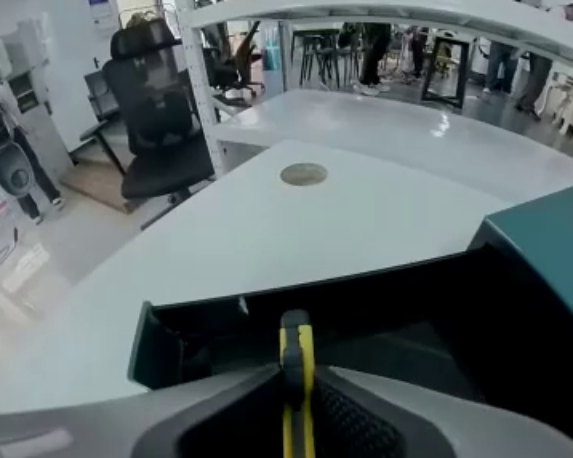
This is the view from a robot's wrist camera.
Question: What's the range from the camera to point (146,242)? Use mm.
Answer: 238

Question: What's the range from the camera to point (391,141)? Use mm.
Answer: 624

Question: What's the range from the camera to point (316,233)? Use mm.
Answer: 228

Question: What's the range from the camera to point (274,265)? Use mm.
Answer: 203

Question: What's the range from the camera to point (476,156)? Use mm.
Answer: 568

